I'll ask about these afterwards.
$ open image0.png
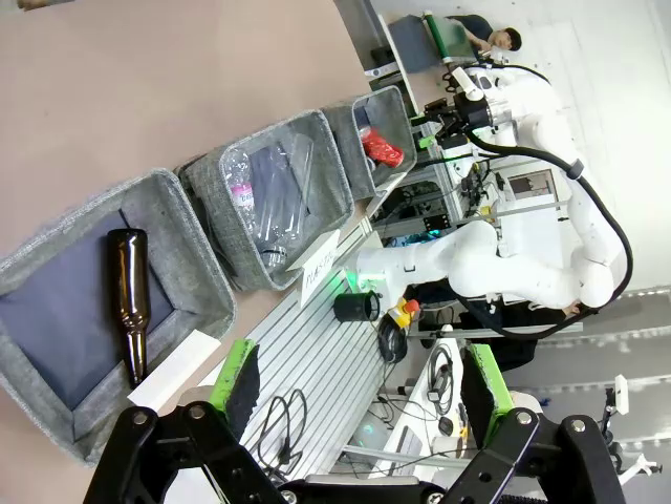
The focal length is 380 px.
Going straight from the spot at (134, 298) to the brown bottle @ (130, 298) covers 0.2 inches.
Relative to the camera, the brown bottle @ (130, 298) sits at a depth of 16.0 inches.
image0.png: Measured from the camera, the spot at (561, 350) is 121.0 inches away.
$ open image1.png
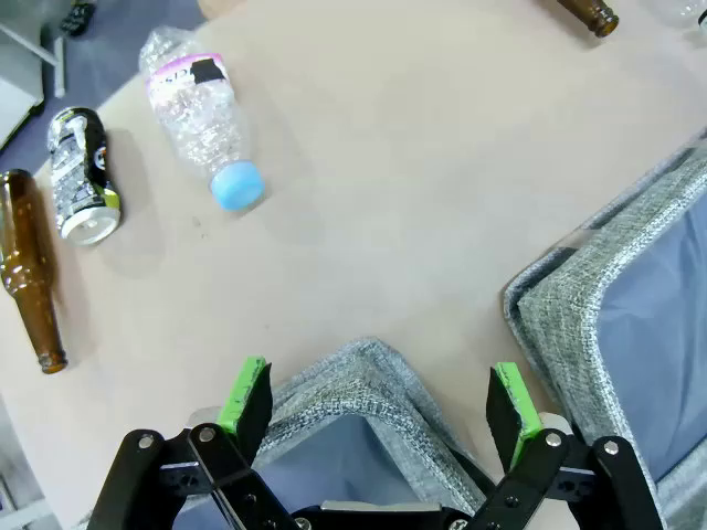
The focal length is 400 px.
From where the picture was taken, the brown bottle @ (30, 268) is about 10.4 inches away.
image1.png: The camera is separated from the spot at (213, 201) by 10.8 inches.
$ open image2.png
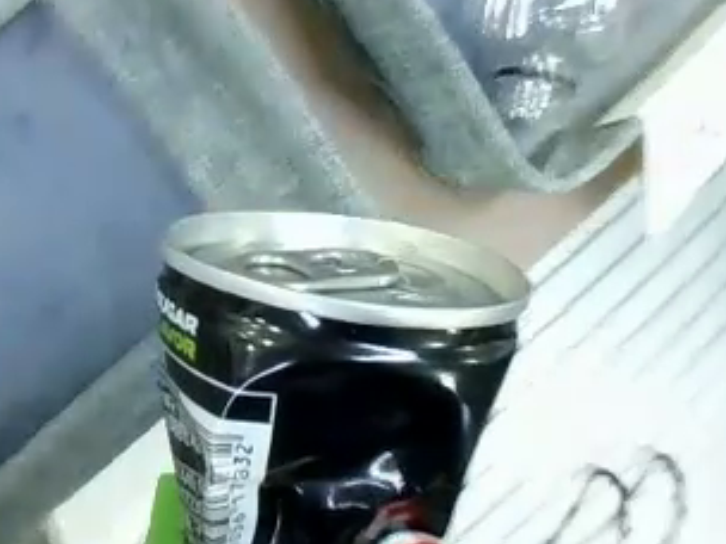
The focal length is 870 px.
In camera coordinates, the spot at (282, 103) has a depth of 13.2 inches.
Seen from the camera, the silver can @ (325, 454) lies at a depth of 4.4 inches.
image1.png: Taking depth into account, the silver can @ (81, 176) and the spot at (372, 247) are 8.9 inches apart.
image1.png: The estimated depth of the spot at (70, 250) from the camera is 11.6 inches.
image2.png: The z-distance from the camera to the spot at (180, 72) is 14.7 inches.
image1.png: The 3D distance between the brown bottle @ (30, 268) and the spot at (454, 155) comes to 13.8 inches.
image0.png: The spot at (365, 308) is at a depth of 39.6 inches.
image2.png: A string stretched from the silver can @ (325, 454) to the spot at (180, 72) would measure 11.6 inches.
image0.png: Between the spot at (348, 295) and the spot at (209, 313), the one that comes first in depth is the spot at (209, 313).
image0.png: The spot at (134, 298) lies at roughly 16.1 inches from the camera.
